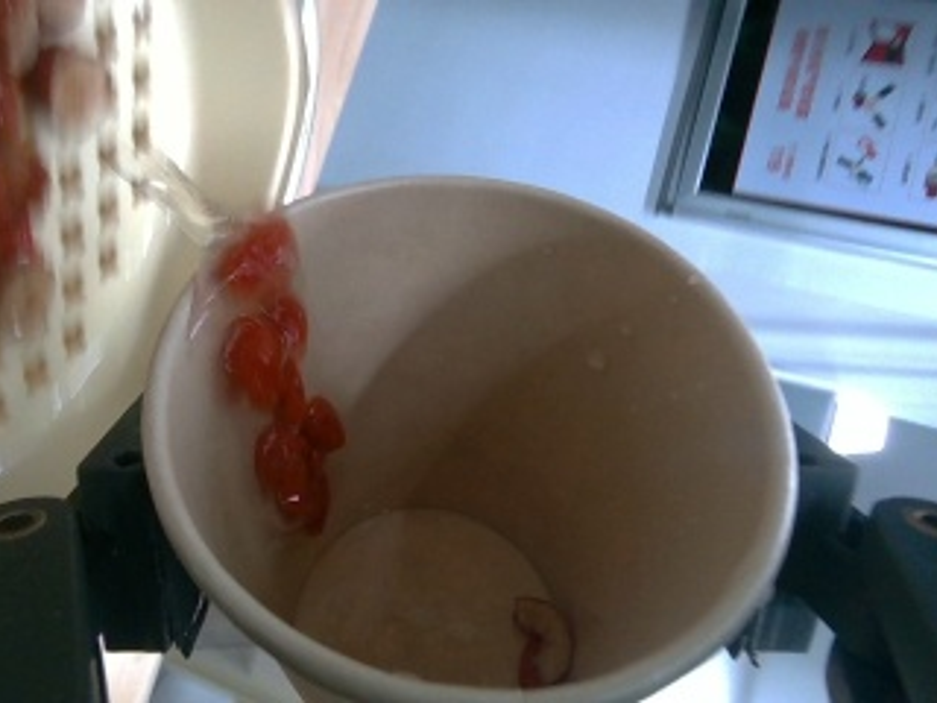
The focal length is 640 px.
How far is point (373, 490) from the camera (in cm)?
14.5
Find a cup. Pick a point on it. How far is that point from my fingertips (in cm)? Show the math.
Where the fingertips would meet: at (429, 388), depth ≈ 11.2 cm
Cup: at (560, 470), depth ≈ 11.8 cm
Ahead = object depth - fingertip depth = 11.8 - 11.2 = 0.6 cm
Right of the fingertips ≈ 2.5 cm
Down from the fingertips ≈ 1.6 cm
Straight-line distance = √(ahead² + right² + down²) = √(0.6² + 2.5² + 1.6²) = 3.0 cm
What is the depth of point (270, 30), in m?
0.137
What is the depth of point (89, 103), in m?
0.115
